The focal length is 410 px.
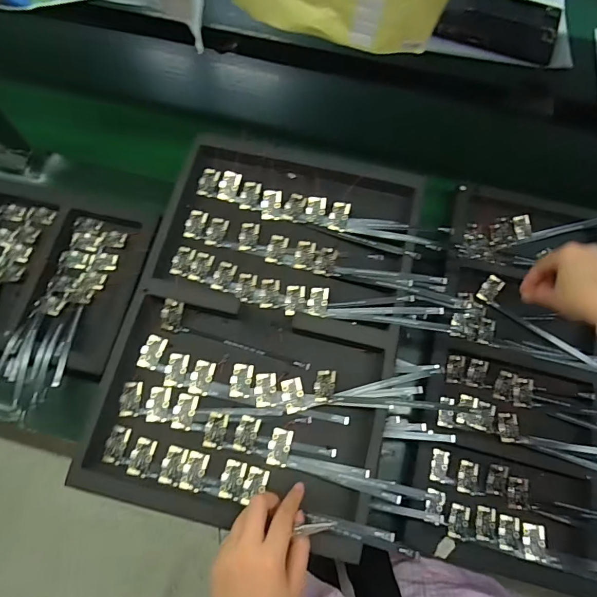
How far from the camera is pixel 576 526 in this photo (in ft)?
1.53

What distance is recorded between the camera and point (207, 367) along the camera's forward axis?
462 mm

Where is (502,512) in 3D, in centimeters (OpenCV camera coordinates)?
(24.5, 25.8, 48.9)

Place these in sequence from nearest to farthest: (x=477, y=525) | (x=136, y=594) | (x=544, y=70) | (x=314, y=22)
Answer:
(x=314, y=22)
(x=477, y=525)
(x=544, y=70)
(x=136, y=594)

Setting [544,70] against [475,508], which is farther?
[544,70]

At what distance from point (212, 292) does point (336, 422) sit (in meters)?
0.21

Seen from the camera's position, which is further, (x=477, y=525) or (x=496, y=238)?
(x=496, y=238)

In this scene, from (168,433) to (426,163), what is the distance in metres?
0.76

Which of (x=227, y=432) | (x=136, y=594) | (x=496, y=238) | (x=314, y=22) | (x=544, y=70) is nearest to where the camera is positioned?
(x=314, y=22)

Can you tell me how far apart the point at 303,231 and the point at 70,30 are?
0.60m

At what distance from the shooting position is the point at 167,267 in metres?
0.49

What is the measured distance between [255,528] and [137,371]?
0.21 m

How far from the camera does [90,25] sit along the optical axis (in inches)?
29.03

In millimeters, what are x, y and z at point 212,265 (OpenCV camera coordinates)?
(-106, -41, 502)

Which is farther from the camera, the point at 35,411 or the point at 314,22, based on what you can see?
the point at 35,411

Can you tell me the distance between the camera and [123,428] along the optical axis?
442 mm

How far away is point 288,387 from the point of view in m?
0.45

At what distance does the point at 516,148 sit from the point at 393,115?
0.26 meters

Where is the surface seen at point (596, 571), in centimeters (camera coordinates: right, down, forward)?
(33.0, 30.1, 44.9)

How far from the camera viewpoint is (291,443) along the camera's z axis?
0.43 m

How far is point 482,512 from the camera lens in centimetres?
48.6

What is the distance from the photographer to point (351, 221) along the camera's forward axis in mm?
509

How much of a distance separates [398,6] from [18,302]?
0.53 metres
